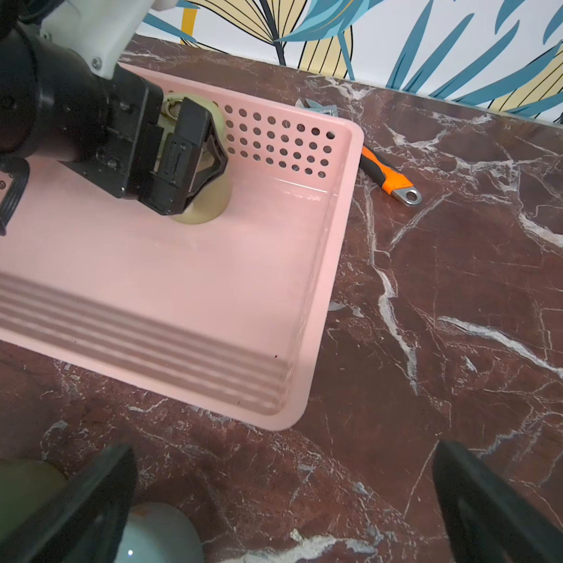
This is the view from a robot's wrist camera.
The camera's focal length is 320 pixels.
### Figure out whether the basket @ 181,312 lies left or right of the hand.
Hmm, left.

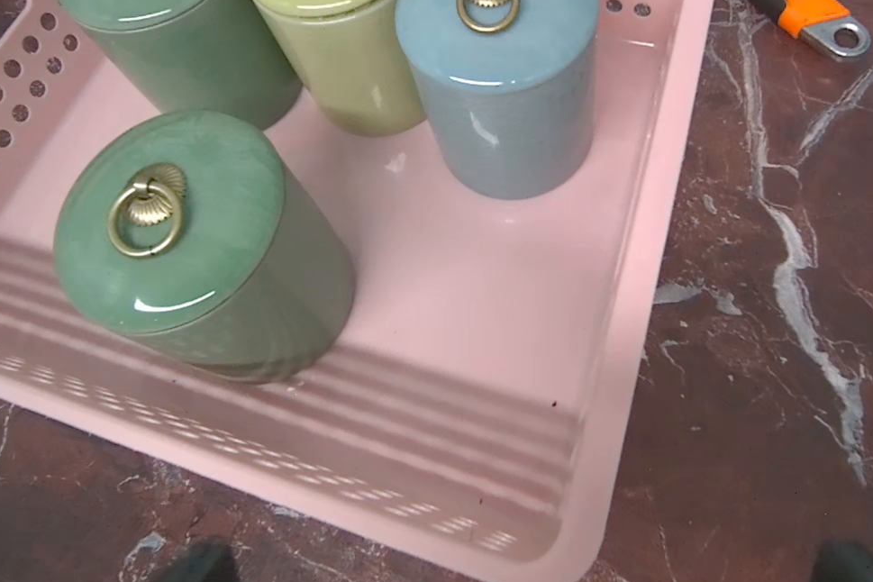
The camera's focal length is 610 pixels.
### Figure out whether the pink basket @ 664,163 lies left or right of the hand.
Hmm, right.

